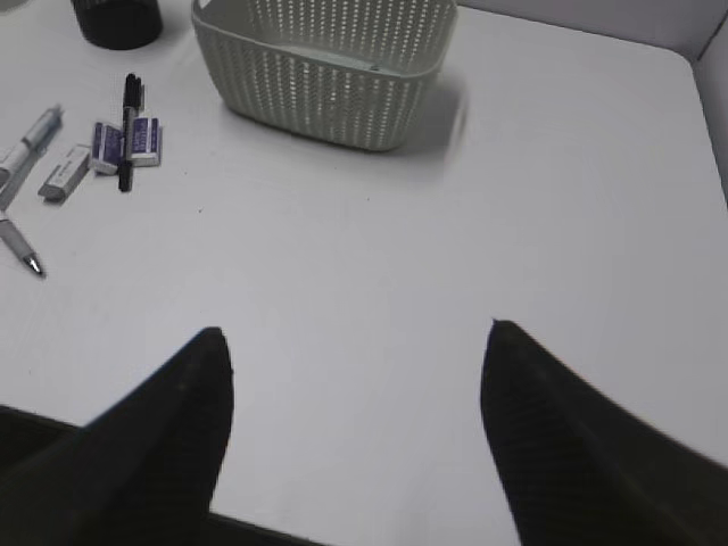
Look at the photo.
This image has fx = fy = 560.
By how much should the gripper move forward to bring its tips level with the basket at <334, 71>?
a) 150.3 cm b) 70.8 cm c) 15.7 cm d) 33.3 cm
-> d
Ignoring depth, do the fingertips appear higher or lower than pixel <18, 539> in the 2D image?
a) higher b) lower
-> a
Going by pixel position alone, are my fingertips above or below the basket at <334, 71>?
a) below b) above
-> a
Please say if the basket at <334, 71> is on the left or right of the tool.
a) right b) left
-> b
